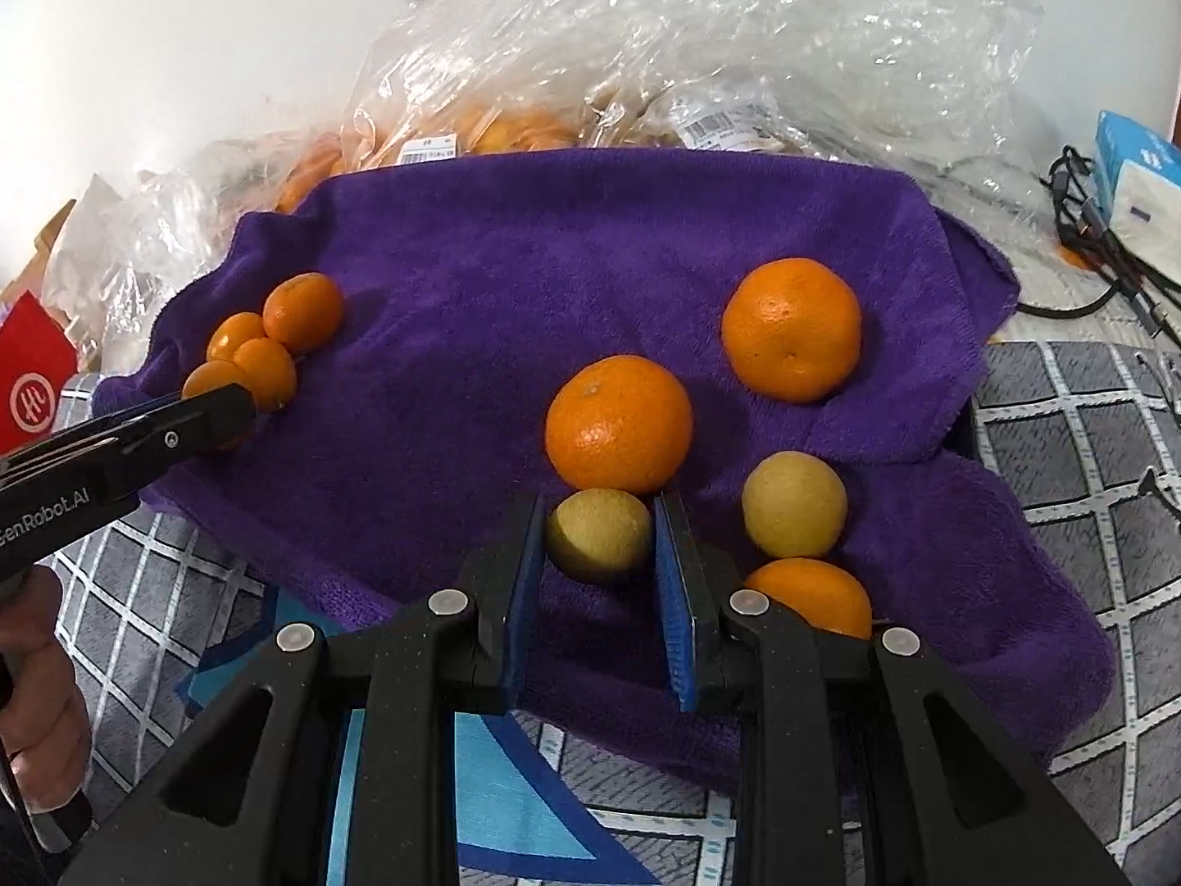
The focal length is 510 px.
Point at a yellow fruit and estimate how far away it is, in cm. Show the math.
Pixel: (599, 532)
Endpoints: (596, 585), (602, 488)
Size in the image = sqrt((602 - 596)^2 + (585 - 488)^2) = 97 px
Physical size ≈ 2.2 cm
Depth = focal length * physical size / size in the image = 510 * 2.2 / 97 = 11.6 cm
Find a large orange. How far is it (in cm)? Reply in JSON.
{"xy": [620, 424], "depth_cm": 12.0}
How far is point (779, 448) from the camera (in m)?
0.140
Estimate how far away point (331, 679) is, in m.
0.061
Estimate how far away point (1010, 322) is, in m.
0.155
